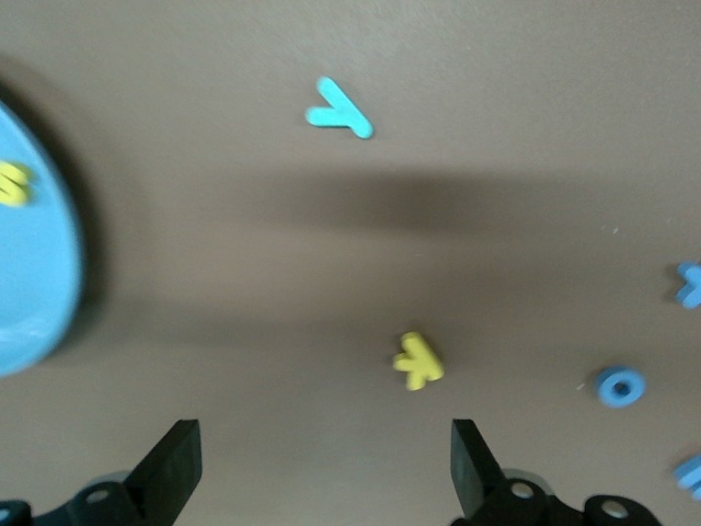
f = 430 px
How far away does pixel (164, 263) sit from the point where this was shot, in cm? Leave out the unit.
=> 25.7
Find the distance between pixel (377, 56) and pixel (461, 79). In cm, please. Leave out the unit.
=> 4.4
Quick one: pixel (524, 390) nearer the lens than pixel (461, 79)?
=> no
